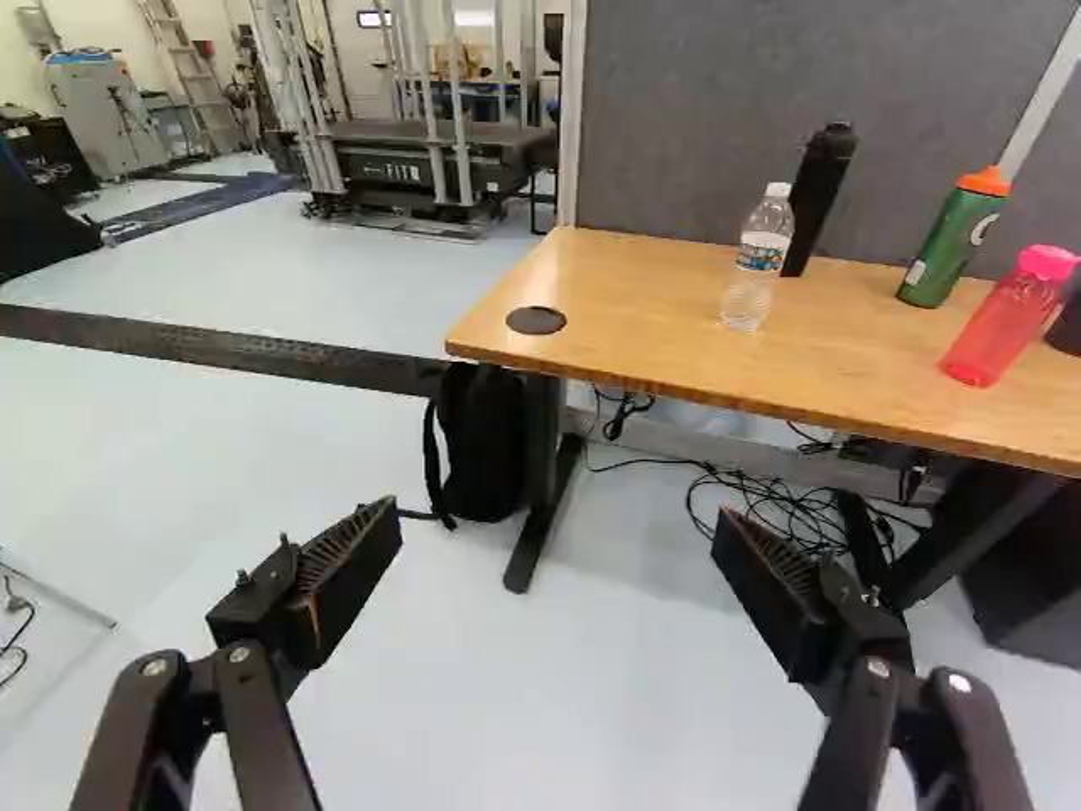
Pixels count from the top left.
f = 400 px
(1) Counting pixel rows from the top of the image, which of the orange cap at <985, 181> or the pink-red bottle at <1010, 316> has the higher row index?
Solution: the pink-red bottle
(2) Moving the tall black bottle at <831, 147> only sideways to close the gap with the pink-red bottle at <1010, 316>, does it go right or left?
Solution: right
(3) A point one quarter of the way from the tall black bottle at <831, 147> toward the pink-red bottle at <1010, 316> lies on which side of the tall black bottle at <831, 147>, right or left?
Solution: right
